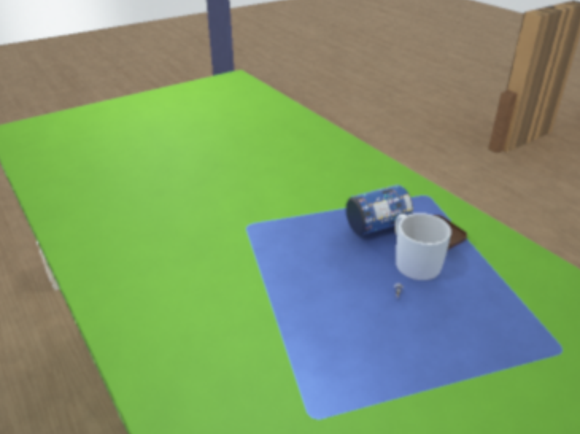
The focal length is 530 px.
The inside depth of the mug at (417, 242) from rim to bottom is 7.7cm.
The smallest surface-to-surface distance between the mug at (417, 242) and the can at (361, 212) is 1.9cm.
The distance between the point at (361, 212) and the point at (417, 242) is 13.6cm.
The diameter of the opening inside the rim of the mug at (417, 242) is 8.0cm.
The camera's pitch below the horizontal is 36 deg.
